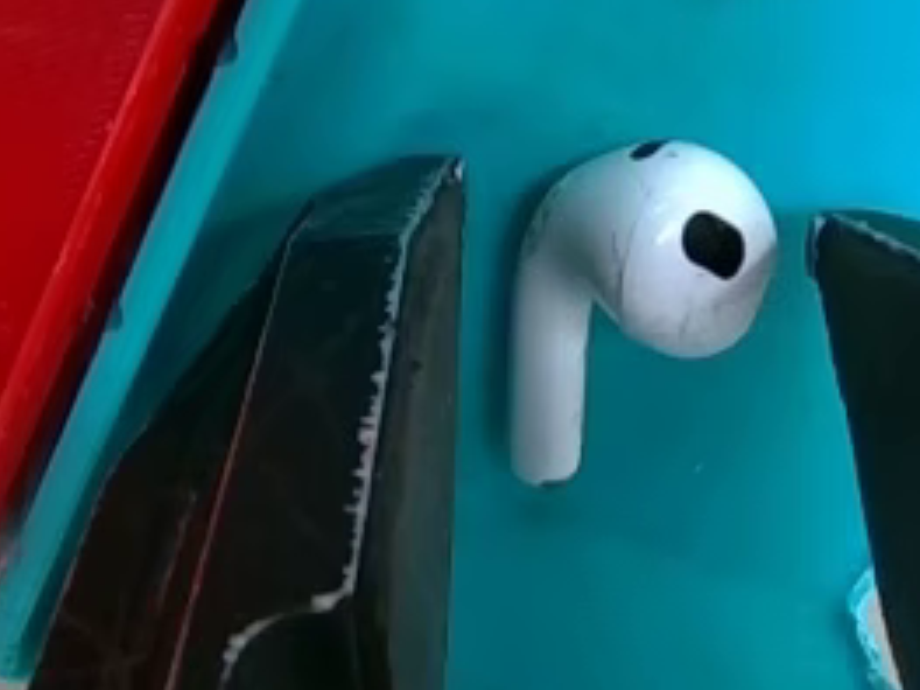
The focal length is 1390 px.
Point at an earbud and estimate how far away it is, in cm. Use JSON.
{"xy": [655, 232], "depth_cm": 9.4}
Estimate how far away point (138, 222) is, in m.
0.070
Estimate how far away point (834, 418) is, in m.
0.111
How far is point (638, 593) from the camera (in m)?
0.110
